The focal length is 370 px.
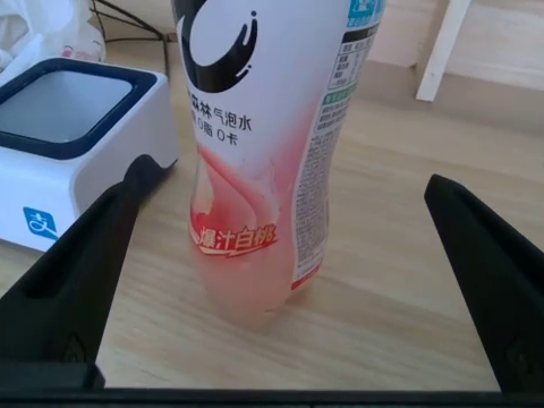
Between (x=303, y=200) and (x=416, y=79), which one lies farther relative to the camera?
(x=416, y=79)

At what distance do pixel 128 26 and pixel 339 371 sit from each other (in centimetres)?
55.1

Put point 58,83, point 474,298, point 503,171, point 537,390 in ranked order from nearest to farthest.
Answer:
1. point 537,390
2. point 474,298
3. point 58,83
4. point 503,171

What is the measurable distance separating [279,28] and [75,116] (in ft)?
0.502

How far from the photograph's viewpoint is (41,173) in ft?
0.543

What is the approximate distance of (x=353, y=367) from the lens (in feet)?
0.571

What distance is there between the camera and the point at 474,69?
0.440 meters

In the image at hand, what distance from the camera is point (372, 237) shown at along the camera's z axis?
9.61 inches

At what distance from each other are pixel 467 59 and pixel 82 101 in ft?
1.362

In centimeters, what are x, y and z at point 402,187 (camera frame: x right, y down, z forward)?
(10.0, -1.3, 29.2)

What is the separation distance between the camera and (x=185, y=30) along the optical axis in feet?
0.337

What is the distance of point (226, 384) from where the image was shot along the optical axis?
161 mm

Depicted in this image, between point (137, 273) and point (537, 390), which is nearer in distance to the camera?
point (537, 390)

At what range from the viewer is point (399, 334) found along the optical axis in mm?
190

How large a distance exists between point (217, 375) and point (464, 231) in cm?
11.9

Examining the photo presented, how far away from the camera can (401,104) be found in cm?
41.3

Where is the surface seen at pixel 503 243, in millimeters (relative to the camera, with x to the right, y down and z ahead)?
(56, 9, 93)

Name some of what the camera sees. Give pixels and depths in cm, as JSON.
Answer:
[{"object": "bottle", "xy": [265, 170], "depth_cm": 12.4}]
